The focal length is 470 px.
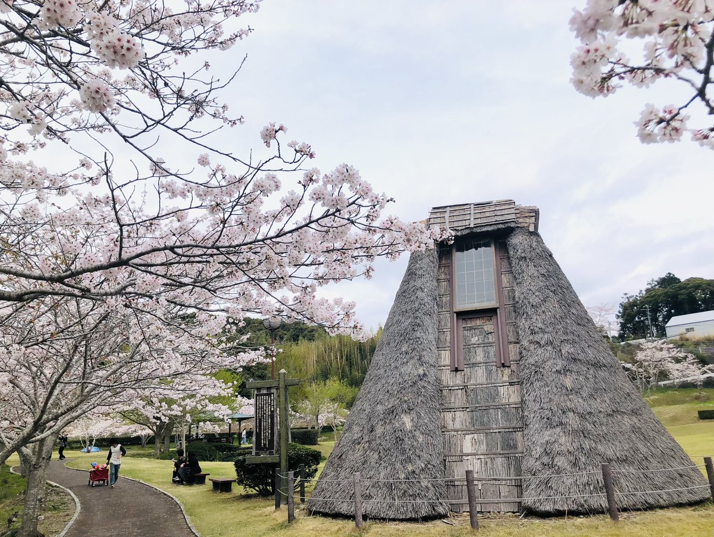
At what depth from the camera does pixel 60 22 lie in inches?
104

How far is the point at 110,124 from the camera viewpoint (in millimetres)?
3102

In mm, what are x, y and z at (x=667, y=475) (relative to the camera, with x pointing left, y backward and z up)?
(-4925, -7469, -3282)

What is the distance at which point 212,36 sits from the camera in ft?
15.3

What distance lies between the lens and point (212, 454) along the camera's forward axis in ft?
74.2

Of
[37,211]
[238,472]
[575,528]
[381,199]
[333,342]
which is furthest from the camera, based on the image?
[333,342]

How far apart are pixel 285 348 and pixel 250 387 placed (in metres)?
25.2

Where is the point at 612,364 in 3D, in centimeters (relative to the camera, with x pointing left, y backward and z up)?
(-482, -888, -180)

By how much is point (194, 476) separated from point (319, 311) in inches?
442

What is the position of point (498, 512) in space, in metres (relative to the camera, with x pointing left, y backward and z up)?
(-2.29, -7.61, -3.95)

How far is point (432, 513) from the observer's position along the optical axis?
7367mm

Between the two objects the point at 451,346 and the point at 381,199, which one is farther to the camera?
the point at 451,346

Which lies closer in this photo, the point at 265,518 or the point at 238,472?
the point at 265,518

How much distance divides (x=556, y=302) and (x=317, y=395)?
2351 centimetres

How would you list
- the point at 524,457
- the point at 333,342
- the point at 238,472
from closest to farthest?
the point at 524,457 < the point at 238,472 < the point at 333,342

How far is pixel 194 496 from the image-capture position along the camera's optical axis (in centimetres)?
1208

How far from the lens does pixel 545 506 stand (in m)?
6.97

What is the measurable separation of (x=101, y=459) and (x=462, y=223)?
880 inches

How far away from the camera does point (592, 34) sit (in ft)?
6.75

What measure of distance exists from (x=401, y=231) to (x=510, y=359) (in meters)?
5.46

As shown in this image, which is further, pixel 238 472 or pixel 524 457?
pixel 238 472

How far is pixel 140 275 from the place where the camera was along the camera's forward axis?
5375 mm

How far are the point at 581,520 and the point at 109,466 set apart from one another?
15.3 m
